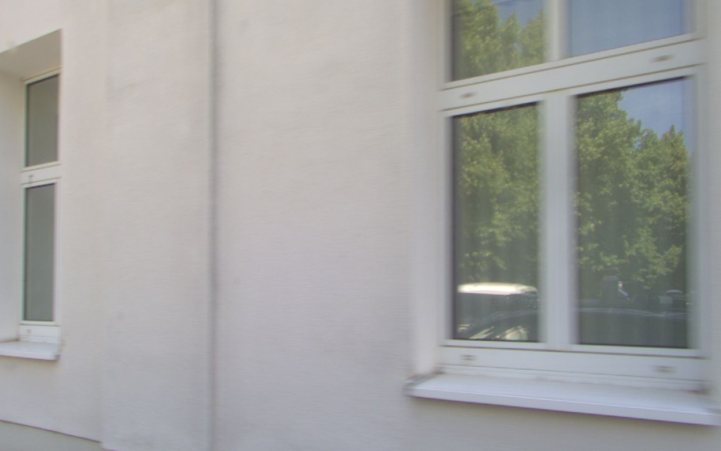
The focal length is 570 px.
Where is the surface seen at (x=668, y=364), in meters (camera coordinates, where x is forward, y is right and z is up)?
(2.55, 1.31, -0.58)

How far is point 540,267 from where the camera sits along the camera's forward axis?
328cm

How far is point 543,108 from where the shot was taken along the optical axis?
3021 millimetres

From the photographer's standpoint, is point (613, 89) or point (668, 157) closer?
point (613, 89)

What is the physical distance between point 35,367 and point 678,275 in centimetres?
409

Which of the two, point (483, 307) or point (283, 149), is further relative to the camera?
point (483, 307)

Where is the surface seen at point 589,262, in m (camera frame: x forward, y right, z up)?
(2.93, 1.11, -0.18)

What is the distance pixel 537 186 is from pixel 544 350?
0.99 meters

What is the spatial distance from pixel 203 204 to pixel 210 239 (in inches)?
7.9

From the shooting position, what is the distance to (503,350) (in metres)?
2.84

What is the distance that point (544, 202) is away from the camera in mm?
3277

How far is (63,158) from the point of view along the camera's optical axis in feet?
14.7

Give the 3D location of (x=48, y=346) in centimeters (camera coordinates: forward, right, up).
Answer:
(432, -256, -94)

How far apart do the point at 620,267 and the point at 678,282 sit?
0.28 metres

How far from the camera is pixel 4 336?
4483mm

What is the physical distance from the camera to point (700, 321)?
2.94 metres

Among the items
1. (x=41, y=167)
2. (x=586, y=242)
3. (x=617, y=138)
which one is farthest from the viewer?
(x=41, y=167)

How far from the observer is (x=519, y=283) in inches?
131

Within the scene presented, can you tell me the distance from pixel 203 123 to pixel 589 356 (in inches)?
90.1

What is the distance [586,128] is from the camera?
10.2 ft

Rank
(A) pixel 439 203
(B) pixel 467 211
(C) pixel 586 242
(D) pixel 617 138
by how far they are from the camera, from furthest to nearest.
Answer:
(B) pixel 467 211
(D) pixel 617 138
(A) pixel 439 203
(C) pixel 586 242

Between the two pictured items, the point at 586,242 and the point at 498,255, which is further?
the point at 498,255

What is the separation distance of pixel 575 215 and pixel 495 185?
2.44 ft
